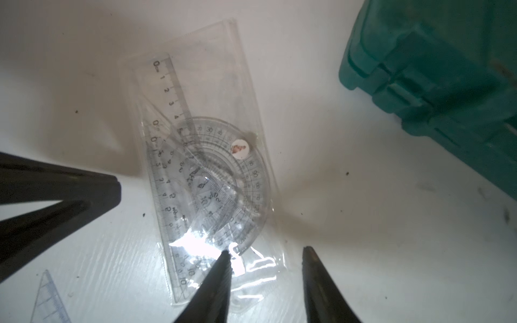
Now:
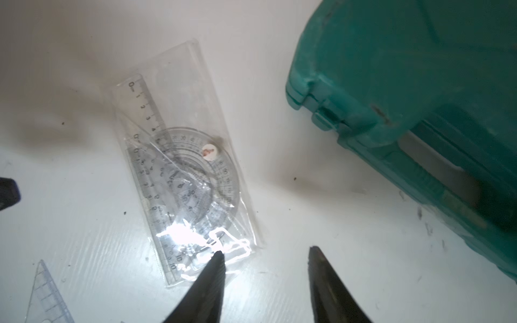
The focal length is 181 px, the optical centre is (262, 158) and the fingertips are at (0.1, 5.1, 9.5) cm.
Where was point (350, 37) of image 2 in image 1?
out of view
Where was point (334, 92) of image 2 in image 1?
[430, 50]
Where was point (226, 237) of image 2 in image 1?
[248, 252]
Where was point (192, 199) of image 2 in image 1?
[213, 203]
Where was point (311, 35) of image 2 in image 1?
out of view
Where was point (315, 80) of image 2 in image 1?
[407, 33]
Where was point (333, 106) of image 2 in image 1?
[416, 74]
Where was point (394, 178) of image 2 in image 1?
[492, 168]
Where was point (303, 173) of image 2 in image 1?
[353, 170]
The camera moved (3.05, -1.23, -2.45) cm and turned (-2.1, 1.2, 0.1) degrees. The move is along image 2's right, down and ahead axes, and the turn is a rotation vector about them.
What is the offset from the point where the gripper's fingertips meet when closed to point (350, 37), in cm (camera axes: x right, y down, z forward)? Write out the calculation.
In image 1: out of view, so can't triangulate
Estimated depth ≈ 9.3 cm
Right of the camera ≈ 4.5 cm
Down from the camera ≈ -5.8 cm
Offset = (right, down, depth) − fingertips = (4.5, -5.8, 9.3) − (0.1, 5.1, 9.5) = (4.4, -10.9, -0.2) cm
Would closing now pinch that exact spot? no
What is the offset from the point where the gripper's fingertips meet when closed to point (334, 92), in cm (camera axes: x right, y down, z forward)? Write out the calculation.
In image 1: (430, 50)
Lens distortion: small
Without the rotation = (430, 50) rotated by (2.1, -1.2, -0.1) degrees = (427, 43)
Shift in x = 427 − 334 = 93 px
Pixels from centre = 427 − 262 = 165 px
Depth = (focal length × move right − pixels from centre × move ahead) ÷ shift = (181 × 3.05 − 165 × (-2.45)) ÷ 93 = (552.05 − (-404.25)) ÷ 93 = 956.3 ÷ 93 = 10.3 cm
Right of the camera ≈ 4.1 cm
Down from the camera ≈ -3.5 cm
Offset = (right, down, depth) − fingertips = (4.1, -3.5, 10.3) − (0.1, 5.1, 9.5) = (4.0, -8.6, 0.8) cm
Would closing now pinch that exact spot? no
